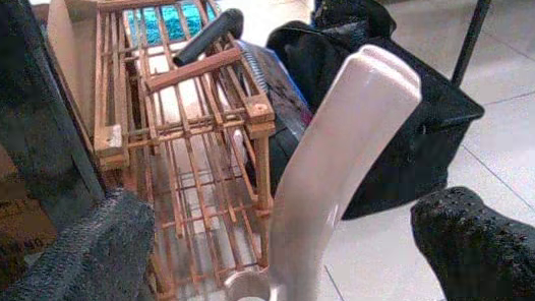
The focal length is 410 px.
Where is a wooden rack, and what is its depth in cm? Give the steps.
Pixel: (178, 131)
Opposite edges: (102, 169), (264, 96)
Size in pixels = √((264 − 102)² + (169 − 96)²) = 178 px
Physical size ≈ 25.1 cm
Depth = focal length × physical size ÷ size in pixels = 410 × 25.1 ÷ 178 = 57.8 cm
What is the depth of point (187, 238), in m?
0.989
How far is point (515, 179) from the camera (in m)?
1.103
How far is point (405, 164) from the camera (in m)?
0.944
